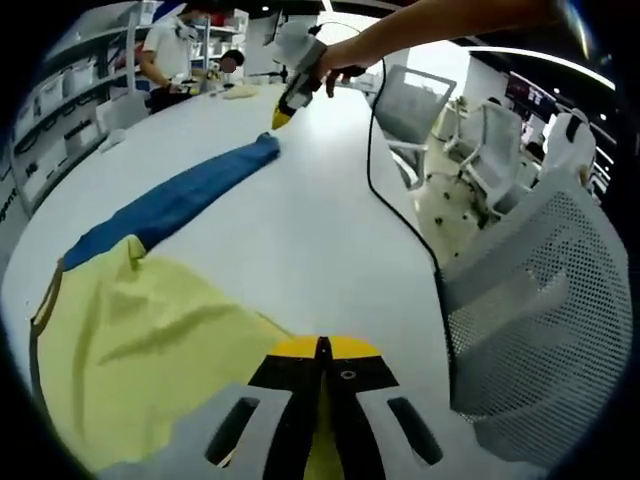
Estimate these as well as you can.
**Question:** How far does the garment at 151,330 lie from the point of view of this shot? No need to be exact.
**Answer:** 4 in

**Question:** How far does point 404,227 lie from the point of view of this shot? No need to be exact.
**Answer:** 9 in

**Question:** How far does point 424,296 lie from the point of view of this shot? No need to be exact.
**Answer:** 7 in

**Question:** How far does point 490,201 lie from the point of view of this shot? No need to be exact.
**Answer:** 34 in

**Question:** How far does point 294,244 lie from the point of view of this shot? No need to be exact.
**Answer:** 8 in

